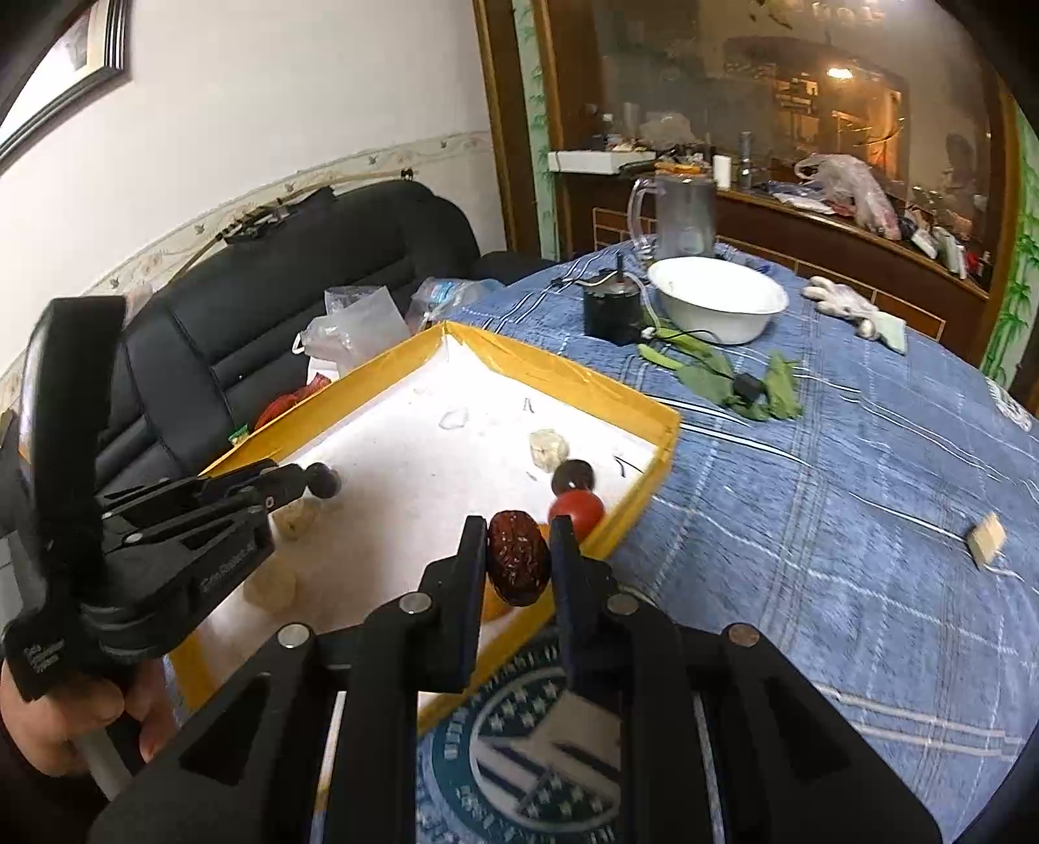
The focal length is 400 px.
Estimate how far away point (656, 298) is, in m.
0.403
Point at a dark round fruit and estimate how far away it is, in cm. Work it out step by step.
Position in the image: (575, 472)
Opposite edges: (551, 479), (593, 472)
Size in pixels = sqrt((593 - 551)**2 + (479 - 472)**2) = 43 px
Real size ~ 2.6 cm
Depth = focal length * real size / size in pixels = 400 * 2.6 / 43 = 24.2 cm
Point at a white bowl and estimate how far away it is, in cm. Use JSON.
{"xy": [723, 315], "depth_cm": 31.4}
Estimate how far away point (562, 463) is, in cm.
24.3
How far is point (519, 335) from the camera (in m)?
0.382
